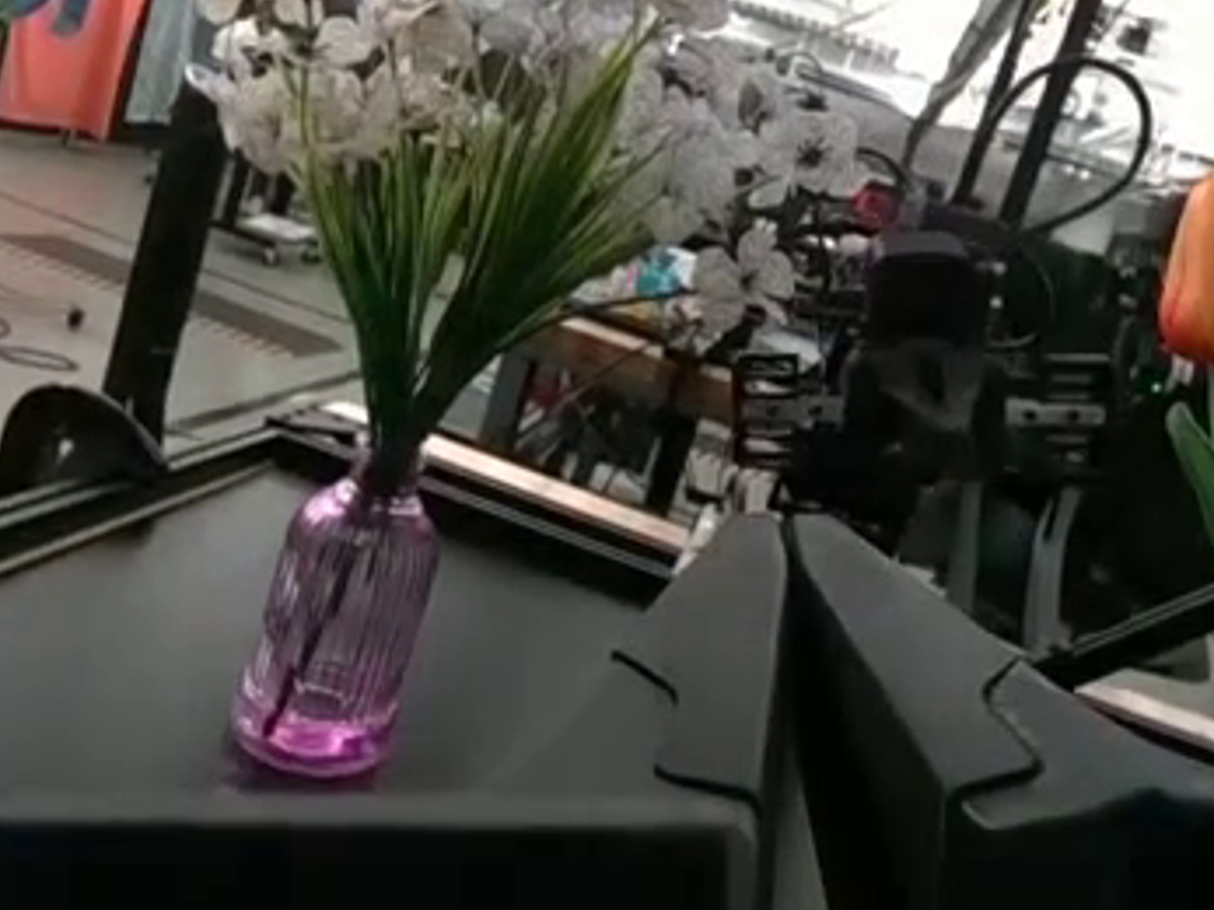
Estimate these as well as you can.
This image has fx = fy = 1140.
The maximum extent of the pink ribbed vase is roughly 11.4 centimeters.
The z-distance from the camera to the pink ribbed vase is 43.1 centimeters.
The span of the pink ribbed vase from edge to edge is 5.8 centimeters.
